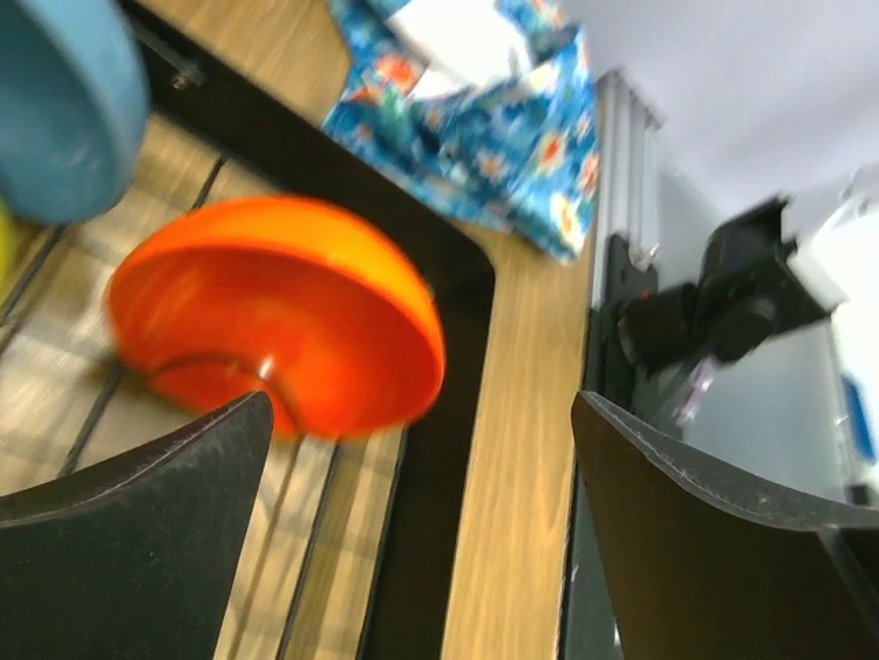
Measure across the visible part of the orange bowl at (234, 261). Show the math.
Real span ≈ 10.4 cm
Edges: (110, 318), (437, 318)
Apparent span = 437 - 110 = 327 px
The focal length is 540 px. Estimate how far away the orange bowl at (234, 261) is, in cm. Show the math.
Depth = focal length × real span / apparent span = 540 × 10.4 / 327 = 17.2 cm
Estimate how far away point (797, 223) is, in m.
0.328
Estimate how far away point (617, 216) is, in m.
0.504
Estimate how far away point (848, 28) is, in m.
0.489
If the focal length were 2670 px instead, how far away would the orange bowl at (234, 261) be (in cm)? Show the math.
Depth = focal length × real span / apparent span = 2670 × 10.4 / 327 = 84.9 cm
